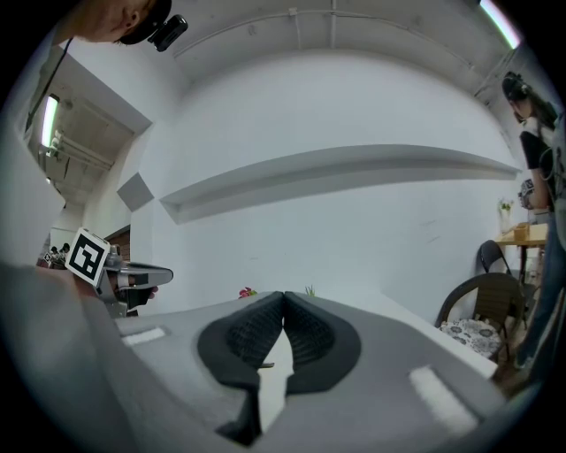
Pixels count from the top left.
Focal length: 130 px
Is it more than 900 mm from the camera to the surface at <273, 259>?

no

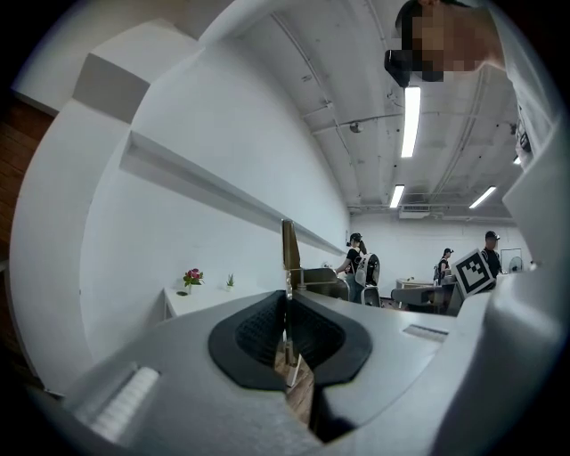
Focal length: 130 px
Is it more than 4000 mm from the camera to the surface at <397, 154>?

no

